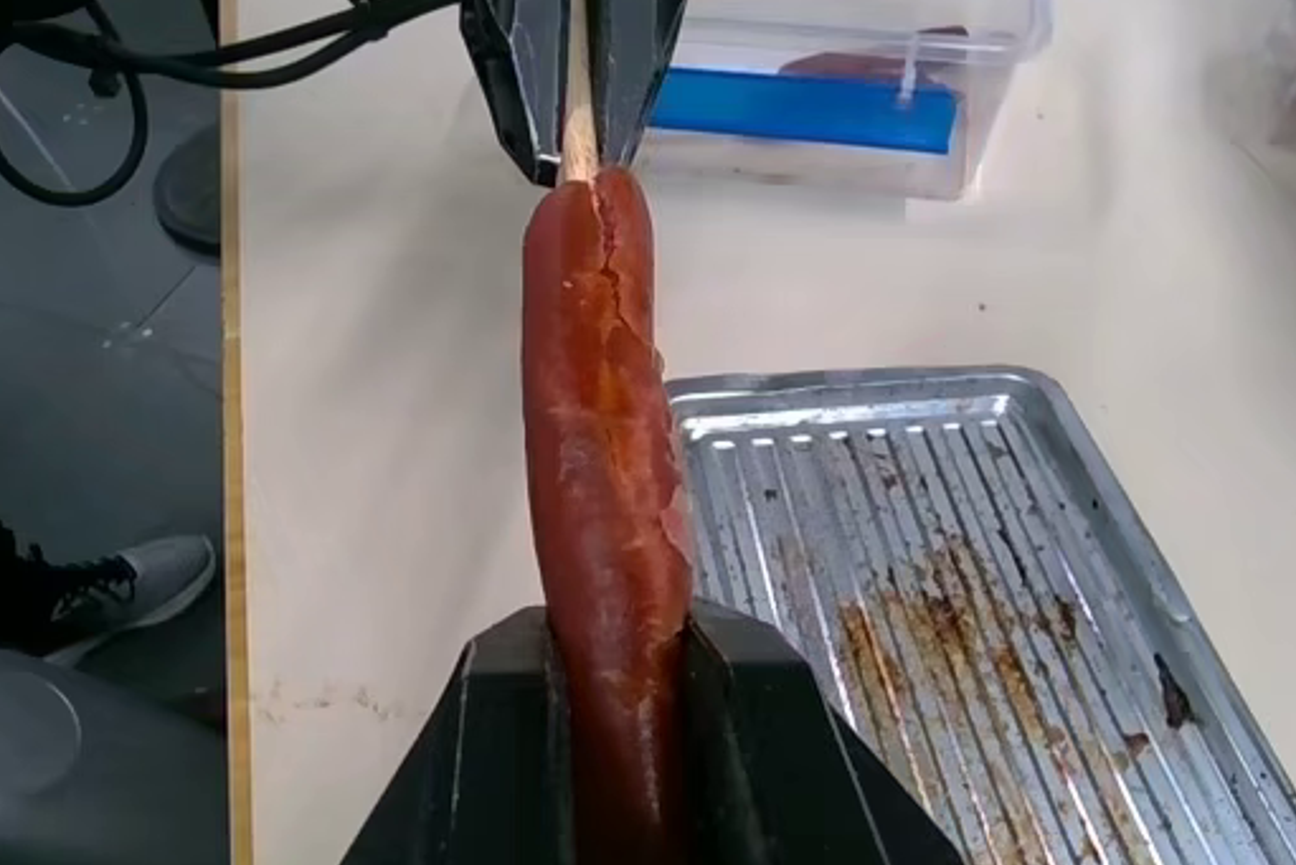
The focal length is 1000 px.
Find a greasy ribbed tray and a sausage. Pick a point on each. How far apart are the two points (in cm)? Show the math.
Greasy ribbed tray: pixel (926, 526), depth ≈ 28.2 cm
Sausage: pixel (612, 523), depth ≈ 8.8 cm
Gap in the image plane ≈ 9.9 cm
Depth gap = 28.2 - 8.8 = 19.4 cm
Straight-line distance = sqrt(gap in the image plane^2 + depth gap^2) = sqrt(9.9^2 + 19.4^2) = 21.8 cm
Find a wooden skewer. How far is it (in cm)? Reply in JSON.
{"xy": [576, 156], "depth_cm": 12.8}
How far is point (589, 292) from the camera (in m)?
0.103
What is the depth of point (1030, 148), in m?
0.385
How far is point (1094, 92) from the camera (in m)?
0.403
